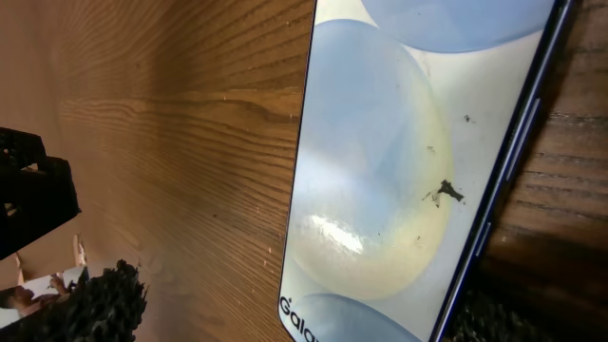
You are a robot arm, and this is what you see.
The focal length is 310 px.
> left or right to line up w/ the phone at column 427, row 66?
Right.
> how about the phone at column 427, row 66, up or down from the gripper axis in the gripper cam?
Up.
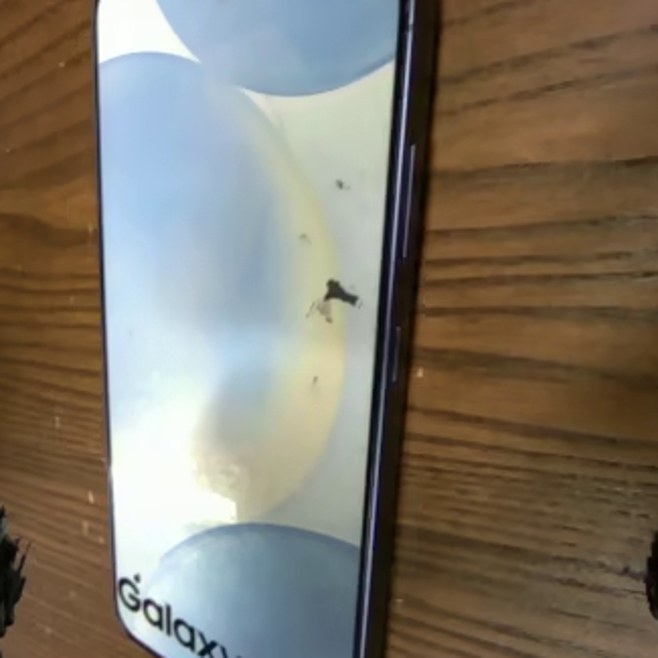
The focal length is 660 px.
> left or right to line up w/ the phone at column 264, row 49?
Left.
> how about the phone at column 264, row 49, up or down from the gripper axis in the gripper cam?
Up.
